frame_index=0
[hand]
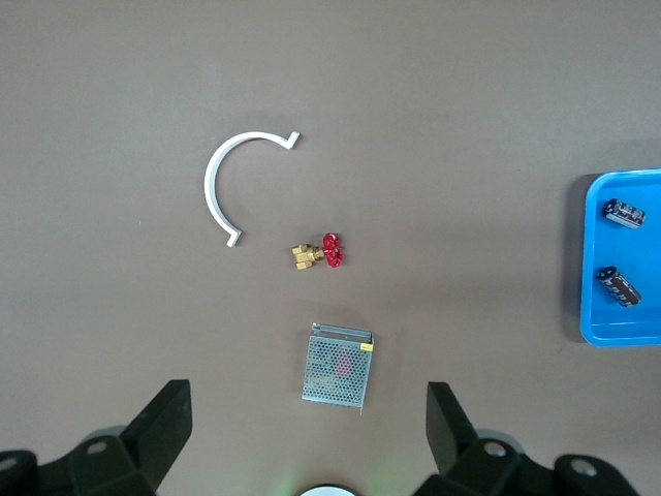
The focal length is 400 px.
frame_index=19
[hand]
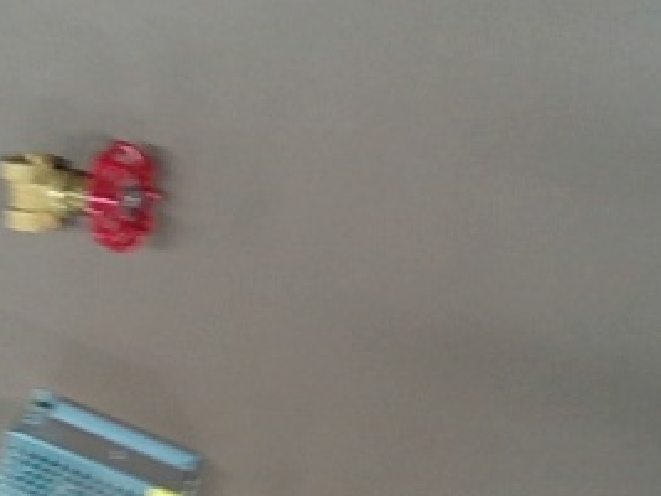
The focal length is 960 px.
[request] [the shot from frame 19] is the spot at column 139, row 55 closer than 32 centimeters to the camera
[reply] no
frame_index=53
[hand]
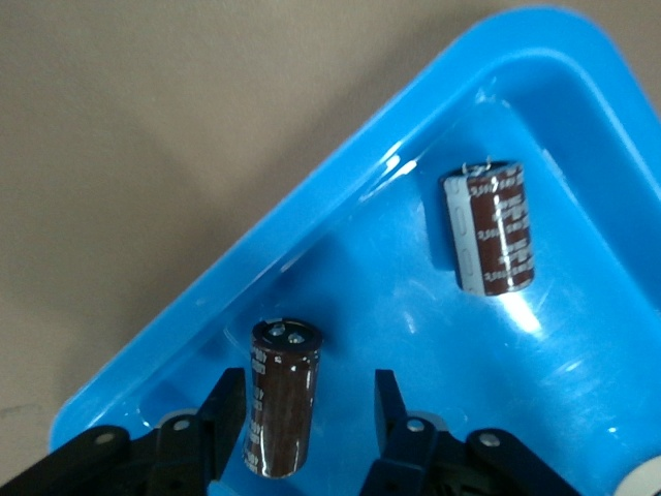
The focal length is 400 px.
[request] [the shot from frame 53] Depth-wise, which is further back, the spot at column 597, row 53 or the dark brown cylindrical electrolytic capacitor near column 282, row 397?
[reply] the dark brown cylindrical electrolytic capacitor near column 282, row 397
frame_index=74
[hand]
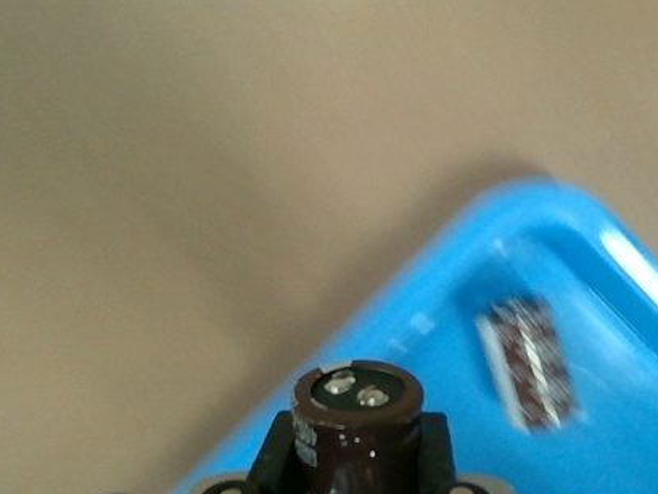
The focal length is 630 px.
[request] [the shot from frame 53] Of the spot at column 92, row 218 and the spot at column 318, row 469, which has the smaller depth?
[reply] the spot at column 92, row 218
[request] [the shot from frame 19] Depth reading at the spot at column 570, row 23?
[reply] 45.0 centimeters
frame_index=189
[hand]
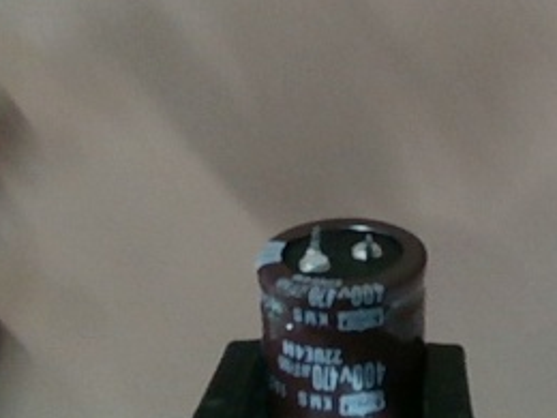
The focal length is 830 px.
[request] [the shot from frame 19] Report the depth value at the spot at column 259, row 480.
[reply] 52.2 centimeters
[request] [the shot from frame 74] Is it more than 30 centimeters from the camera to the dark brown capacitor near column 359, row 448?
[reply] no
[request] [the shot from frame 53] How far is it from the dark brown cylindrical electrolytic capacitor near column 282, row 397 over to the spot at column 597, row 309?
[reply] 14.8 centimeters
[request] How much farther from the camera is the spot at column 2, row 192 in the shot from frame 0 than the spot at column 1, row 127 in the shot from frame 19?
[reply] 16.4 centimeters
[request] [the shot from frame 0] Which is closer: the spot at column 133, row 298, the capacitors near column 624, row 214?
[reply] the capacitors near column 624, row 214
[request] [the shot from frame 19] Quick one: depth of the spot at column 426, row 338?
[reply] 49.5 centimeters
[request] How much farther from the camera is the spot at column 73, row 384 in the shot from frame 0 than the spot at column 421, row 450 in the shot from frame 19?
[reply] 17.8 centimeters
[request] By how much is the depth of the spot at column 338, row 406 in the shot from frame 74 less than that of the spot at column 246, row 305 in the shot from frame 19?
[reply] 35.6 centimeters
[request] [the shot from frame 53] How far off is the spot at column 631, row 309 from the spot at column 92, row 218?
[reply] 24.3 centimeters
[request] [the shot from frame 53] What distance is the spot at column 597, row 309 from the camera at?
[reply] 18.4 centimeters
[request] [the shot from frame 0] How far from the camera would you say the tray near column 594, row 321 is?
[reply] 62.5 centimeters
